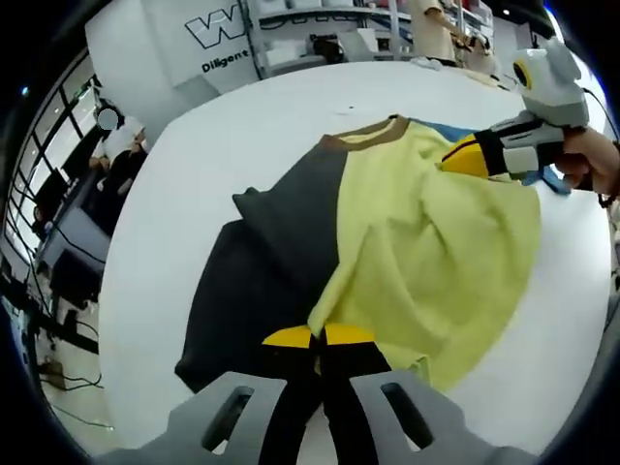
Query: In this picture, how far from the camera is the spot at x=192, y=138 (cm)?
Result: around 38.0 centimeters
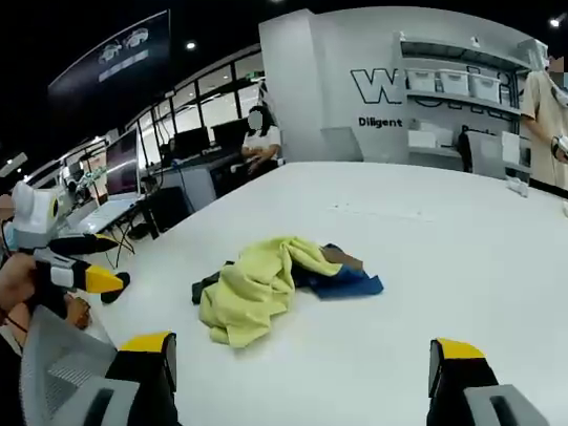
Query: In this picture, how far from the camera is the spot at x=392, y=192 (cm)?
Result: around 65.0 centimeters
